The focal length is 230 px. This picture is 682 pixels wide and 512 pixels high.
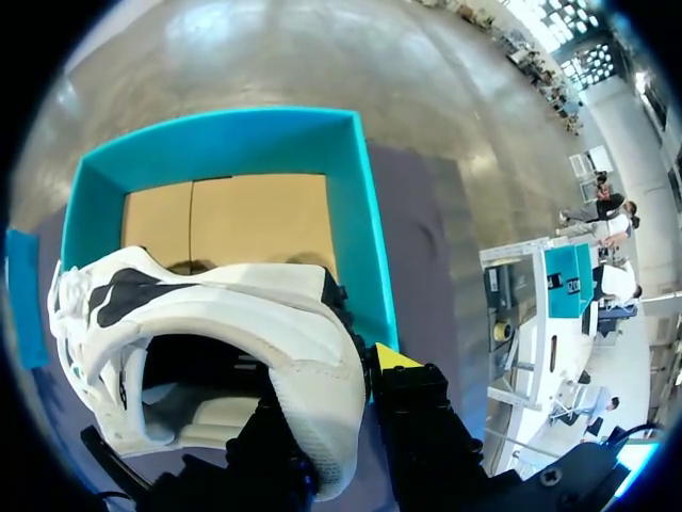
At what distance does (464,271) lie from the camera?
16.50 inches

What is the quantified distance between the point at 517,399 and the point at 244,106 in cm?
225.8

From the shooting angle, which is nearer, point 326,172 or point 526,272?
point 326,172

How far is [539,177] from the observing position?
90.38 inches

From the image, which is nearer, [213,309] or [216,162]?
[213,309]

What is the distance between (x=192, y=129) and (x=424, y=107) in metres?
1.992

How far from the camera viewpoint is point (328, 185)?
314 millimetres

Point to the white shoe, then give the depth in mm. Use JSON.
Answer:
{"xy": [214, 309], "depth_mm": 64}

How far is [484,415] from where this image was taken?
421 millimetres

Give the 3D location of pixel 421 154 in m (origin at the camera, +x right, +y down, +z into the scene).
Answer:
(0.137, -0.226, 0.417)

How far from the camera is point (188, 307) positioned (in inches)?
2.43

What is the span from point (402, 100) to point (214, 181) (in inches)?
70.52

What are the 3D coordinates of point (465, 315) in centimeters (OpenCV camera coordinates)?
(22.1, 10.7, 40.8)

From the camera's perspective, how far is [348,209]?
25.0 cm

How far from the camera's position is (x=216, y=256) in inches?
10.39

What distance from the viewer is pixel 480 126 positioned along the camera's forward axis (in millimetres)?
1831

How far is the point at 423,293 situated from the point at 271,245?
258 millimetres
